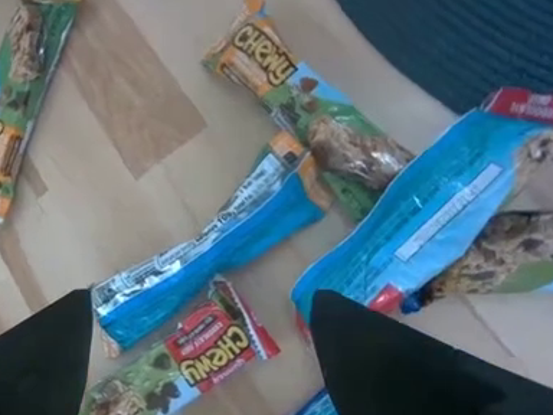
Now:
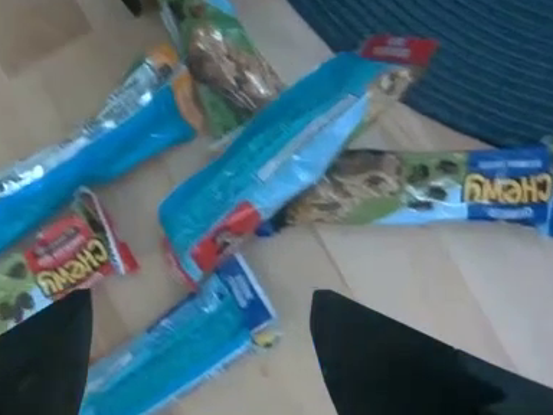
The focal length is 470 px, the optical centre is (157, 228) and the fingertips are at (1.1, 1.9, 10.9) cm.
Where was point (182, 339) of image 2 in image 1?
out of view
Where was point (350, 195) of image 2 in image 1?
[505, 262]
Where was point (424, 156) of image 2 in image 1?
out of view
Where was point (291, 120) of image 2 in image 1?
[428, 194]
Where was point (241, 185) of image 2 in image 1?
[384, 266]
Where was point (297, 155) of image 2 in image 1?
[441, 233]
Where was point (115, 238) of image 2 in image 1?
[254, 323]
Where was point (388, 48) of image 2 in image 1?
[528, 106]
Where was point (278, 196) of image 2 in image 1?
[427, 274]
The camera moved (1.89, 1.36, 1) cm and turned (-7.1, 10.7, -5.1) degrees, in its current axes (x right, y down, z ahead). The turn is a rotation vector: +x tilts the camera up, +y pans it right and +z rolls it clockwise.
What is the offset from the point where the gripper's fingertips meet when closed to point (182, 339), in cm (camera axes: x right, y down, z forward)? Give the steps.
Same point in image 1: out of view, so can't triangulate
Depth by eye ≈ 19.7 cm
Right of the camera = (x - centre x) × depth / focal length = (182 - 157) × 19.7 / 470 = 1.0 cm
Down from the camera = (y - centre y) × depth / focal length = (339 - 228) × 19.7 / 470 = 4.7 cm
Offset = (right, down, depth) - fingertips = (1.0, 4.7, 19.7) - (1.1, 1.9, 10.9) = (-0.1, 2.8, 8.8) cm
Is that point where the fingertips would close? no
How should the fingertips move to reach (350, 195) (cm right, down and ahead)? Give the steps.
Same point in image 1: (505, 262)
Lens distortion: small, but the shift is too small to rely on once the turn is undone
Depth by eye ≈ 19.0 cm
Right of the camera = (x - centre x) × depth / focal length = (350 - 157) × 19.0 / 470 = 7.8 cm
Down from the camera = (y - centre y) × depth / focal length = (195 - 228) × 19.0 / 470 = -1.3 cm
Offset = (right, down, depth) - fingertips = (7.8, -1.3, 19.0) - (1.1, 1.9, 10.9) = (6.7, -3.2, 8.1) cm
Is that point where the fingertips would close? no
